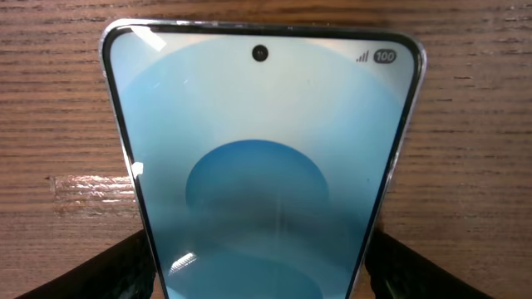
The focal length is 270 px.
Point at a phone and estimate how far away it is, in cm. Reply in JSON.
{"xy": [263, 108], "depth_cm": 6.4}
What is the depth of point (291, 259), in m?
0.087
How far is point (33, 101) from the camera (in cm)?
6.9
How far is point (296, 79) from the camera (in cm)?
6.1
